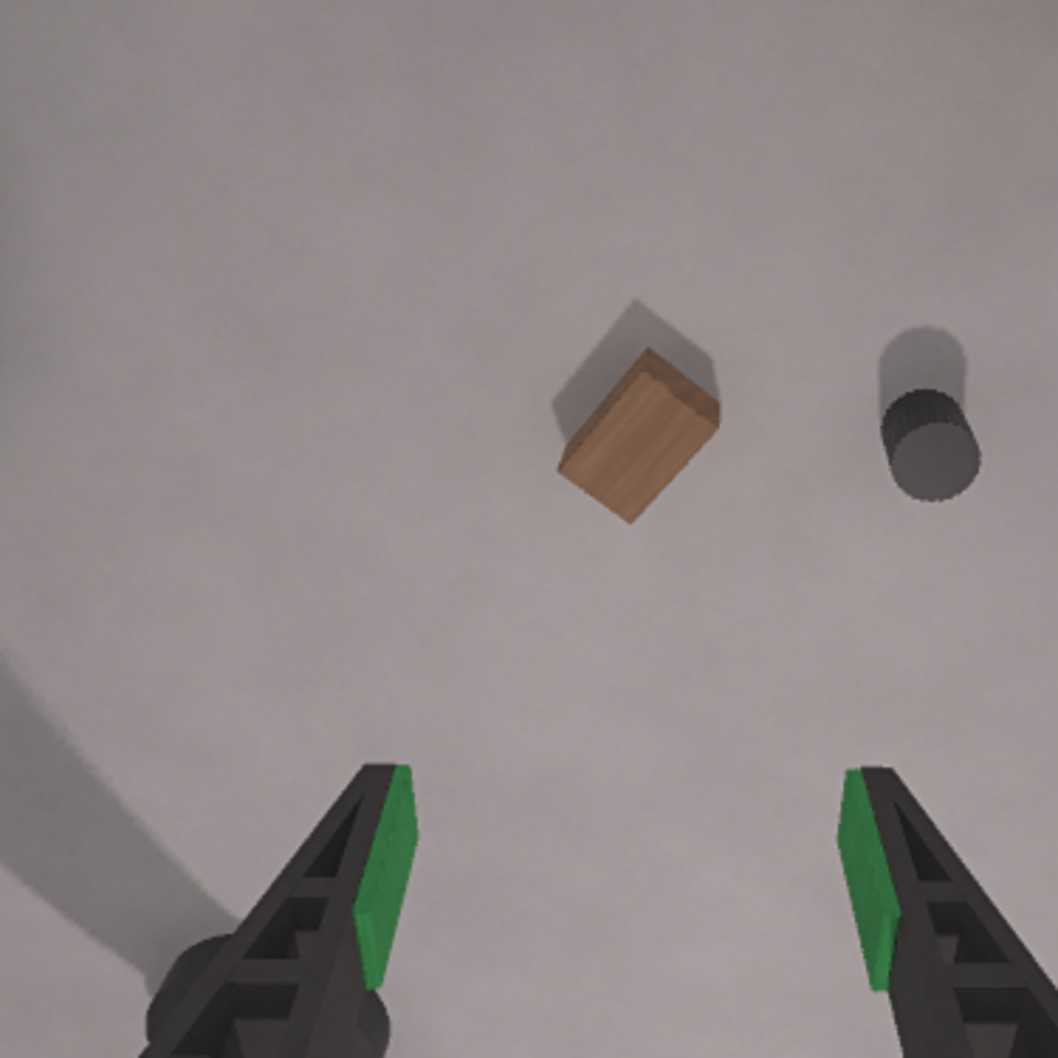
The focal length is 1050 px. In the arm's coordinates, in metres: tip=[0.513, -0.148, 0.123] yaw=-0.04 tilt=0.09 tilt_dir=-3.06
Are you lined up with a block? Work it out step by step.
Block: pixel (641, 435)
Spot straight below the gripper: (675, 455)
Error right in the image ≈ -0.009 m
Error up in the image ≈ 0.005 m
Image right, in the arm's axes = (cos(yaw), sin(yaw)) = (cos(-0.04), sin(-0.04)) = (0.999, -0.040)
Image up, in the arm's axes = (-sin(yaw), cos(yaw)) = (0.040, 0.999)
Move = error right × image right + error up × image up = -0.009 × (0.999, -0.040) + 0.005 × (0.040, 0.999) = (-0.009, 0.005) m
Target = tip + move = (0.513, -0.148) + (-0.009, 0.005) = (0.504, -0.143) m
Distance to move = √((-0.009)² + 0.005²) = 0.010 m
Lined up (within 0.02 m)? 0.010 < 0.02, so yes
